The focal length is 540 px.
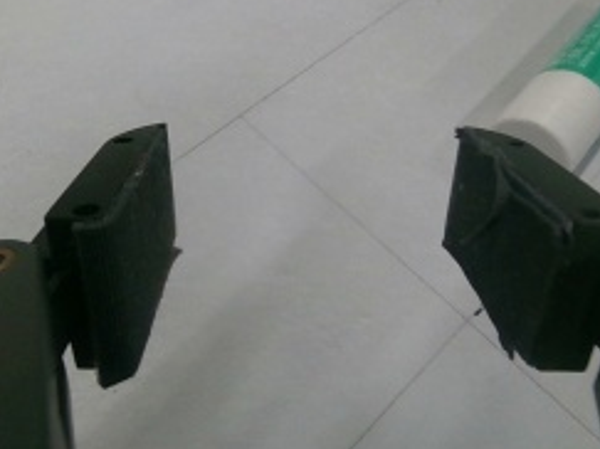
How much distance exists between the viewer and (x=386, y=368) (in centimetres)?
13.7

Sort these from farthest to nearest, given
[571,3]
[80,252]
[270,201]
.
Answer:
[571,3]
[270,201]
[80,252]

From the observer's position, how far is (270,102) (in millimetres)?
174

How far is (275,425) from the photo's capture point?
0.419ft

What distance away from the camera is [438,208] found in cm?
16.1

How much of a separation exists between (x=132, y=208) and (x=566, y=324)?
69 millimetres

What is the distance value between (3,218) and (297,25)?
118mm

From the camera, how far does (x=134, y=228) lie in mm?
82

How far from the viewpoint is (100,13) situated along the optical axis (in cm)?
18.6

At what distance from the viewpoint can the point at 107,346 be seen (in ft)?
0.263

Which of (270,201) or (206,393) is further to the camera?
(270,201)

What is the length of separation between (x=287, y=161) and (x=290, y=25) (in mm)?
59

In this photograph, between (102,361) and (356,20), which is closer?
(102,361)

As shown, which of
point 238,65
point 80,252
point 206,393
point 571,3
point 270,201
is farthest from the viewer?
point 571,3

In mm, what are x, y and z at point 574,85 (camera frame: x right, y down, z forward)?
(78, -40, 155)

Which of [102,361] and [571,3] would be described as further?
[571,3]

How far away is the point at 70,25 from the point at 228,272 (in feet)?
0.359

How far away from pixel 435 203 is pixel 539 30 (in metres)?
0.090

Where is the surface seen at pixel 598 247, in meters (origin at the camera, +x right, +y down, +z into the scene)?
(0.043, 0.003, 0.079)

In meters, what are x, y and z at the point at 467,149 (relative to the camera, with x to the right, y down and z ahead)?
(0.032, -0.015, 0.105)

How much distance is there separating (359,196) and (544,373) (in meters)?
0.068

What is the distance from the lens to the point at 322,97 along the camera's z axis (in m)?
0.177

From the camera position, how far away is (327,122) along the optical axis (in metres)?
0.172
